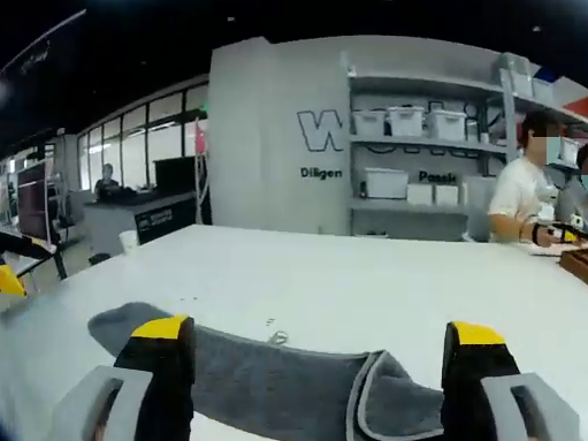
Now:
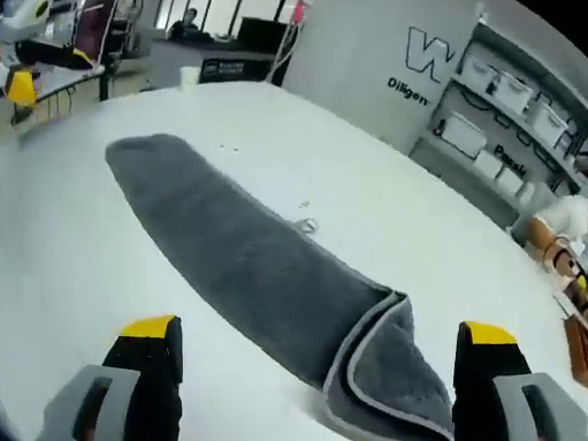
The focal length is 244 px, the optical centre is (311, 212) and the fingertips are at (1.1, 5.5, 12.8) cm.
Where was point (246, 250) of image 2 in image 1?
[239, 375]
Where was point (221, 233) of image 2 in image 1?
[213, 370]
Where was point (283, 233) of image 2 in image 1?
[262, 351]
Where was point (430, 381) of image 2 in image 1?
[437, 399]
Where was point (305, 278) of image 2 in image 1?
[295, 377]
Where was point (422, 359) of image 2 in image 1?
[421, 387]
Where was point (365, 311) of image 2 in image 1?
[353, 379]
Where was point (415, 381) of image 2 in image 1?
[425, 406]
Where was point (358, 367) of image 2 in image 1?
[369, 420]
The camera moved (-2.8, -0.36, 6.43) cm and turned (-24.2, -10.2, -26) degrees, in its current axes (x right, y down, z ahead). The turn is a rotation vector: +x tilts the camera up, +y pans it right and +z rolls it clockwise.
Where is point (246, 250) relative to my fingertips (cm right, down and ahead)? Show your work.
In image 1: (239, 375)
Lens distortion: too large to triangulate
Depth by eye ≈ 30.0 cm
Right of the camera ≈ -8.2 cm
Down from the camera ≈ 4.8 cm
Offset = (right, down, depth) - fingertips = (-8.2, 4.8, 30.0) - (1.1, 5.5, 12.8) = (-9.3, -0.7, 17.2) cm
Would the fingertips close on that exact spot? no
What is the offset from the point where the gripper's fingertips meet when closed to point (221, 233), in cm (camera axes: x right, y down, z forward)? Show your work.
In image 1: (213, 370)
Lens distortion: too large to triangulate
Depth by eye ≈ 30.7 cm
Right of the camera ≈ -11.9 cm
Down from the camera ≈ 2.7 cm
Offset = (right, down, depth) - fingertips = (-11.9, 2.7, 30.7) - (1.1, 5.5, 12.8) = (-13.0, -2.8, 17.9) cm
Would the fingertips close on that exact spot? no
